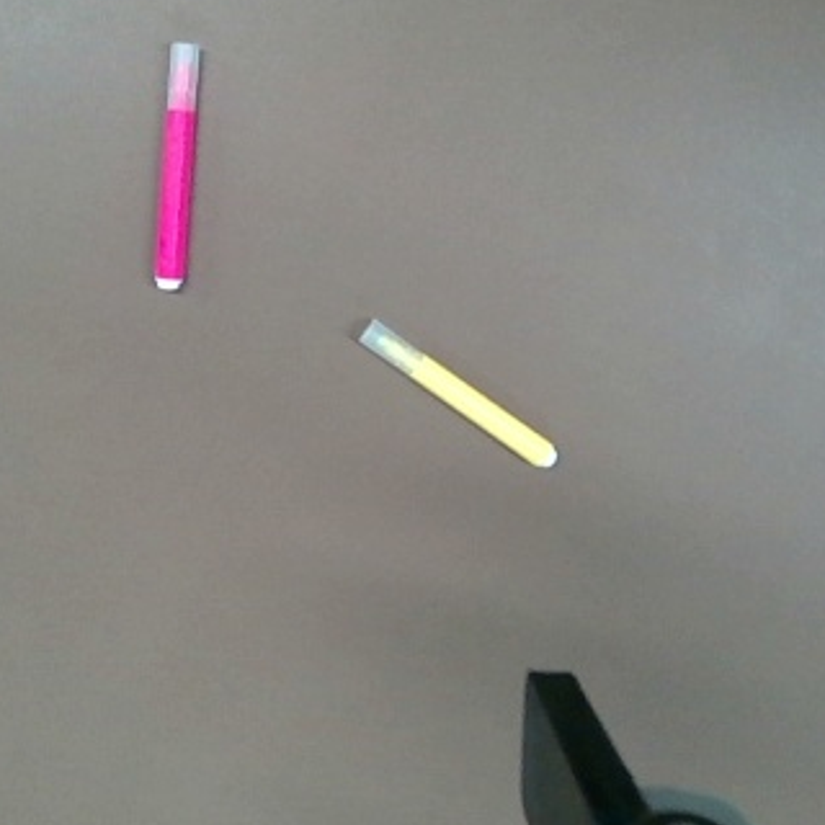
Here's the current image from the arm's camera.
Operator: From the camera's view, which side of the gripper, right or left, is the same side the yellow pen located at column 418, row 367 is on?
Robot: right
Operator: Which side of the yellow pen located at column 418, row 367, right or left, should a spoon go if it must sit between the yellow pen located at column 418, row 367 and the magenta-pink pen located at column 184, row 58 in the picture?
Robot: left
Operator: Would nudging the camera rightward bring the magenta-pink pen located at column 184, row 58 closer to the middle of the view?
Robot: no
